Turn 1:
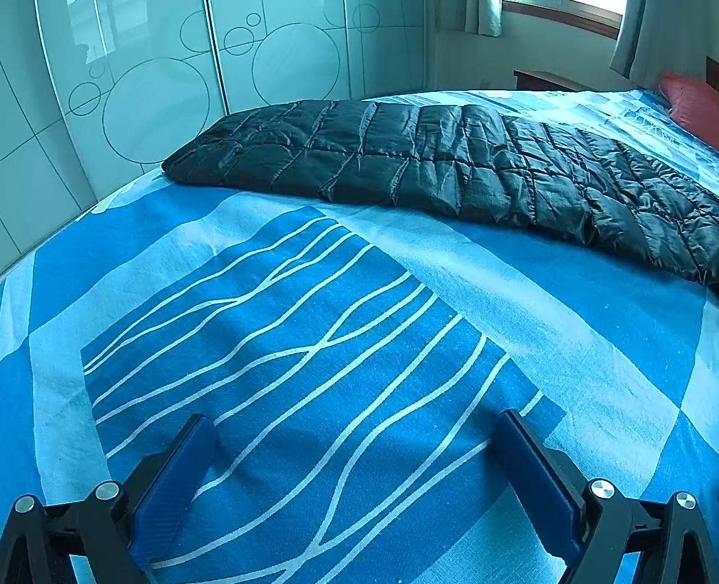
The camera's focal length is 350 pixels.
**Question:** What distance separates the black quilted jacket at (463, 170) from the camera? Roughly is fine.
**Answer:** 19 centimeters.

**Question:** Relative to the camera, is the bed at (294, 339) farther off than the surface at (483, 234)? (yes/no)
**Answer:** No.

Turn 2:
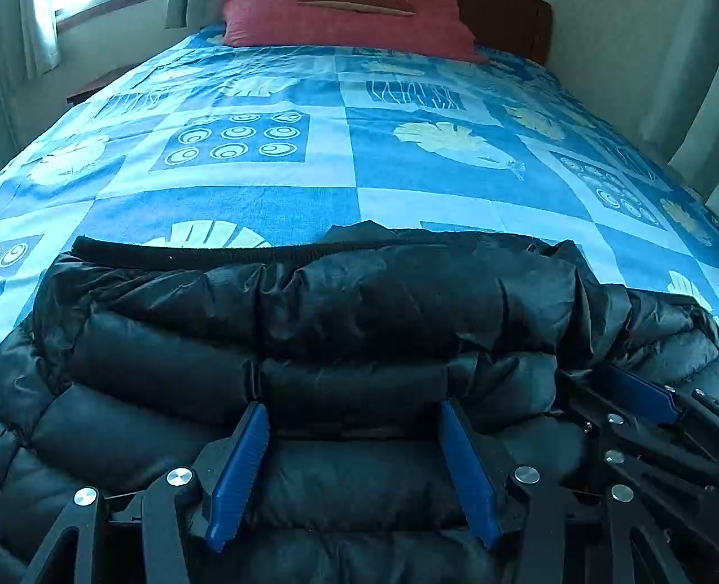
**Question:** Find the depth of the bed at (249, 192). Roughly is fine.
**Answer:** 26 centimeters.

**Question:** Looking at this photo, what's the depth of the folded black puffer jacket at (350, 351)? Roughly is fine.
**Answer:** 12 centimeters.

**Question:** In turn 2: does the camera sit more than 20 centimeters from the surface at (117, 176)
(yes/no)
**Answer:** Yes.

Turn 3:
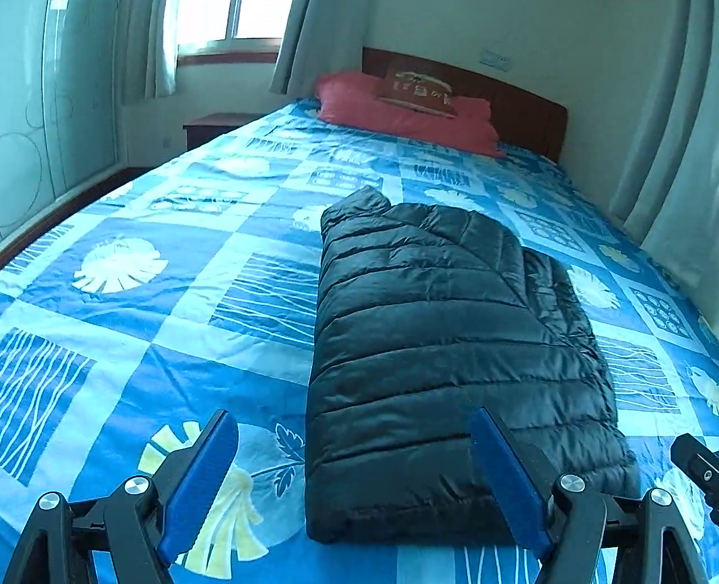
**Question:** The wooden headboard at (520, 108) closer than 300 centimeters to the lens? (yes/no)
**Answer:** Yes.

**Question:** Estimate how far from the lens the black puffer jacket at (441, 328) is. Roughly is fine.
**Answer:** 24 centimeters.

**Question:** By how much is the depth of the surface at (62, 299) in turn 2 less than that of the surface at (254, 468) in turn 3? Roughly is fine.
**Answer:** 10 centimeters.

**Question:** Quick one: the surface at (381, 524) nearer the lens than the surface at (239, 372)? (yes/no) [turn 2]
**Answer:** Yes.

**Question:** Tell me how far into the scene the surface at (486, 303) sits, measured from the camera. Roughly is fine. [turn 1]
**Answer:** 13 centimeters.

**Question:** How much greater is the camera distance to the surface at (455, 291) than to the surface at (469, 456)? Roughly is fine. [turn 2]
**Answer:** 4 centimeters.

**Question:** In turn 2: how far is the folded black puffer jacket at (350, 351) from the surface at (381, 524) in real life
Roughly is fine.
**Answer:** 6 centimeters.

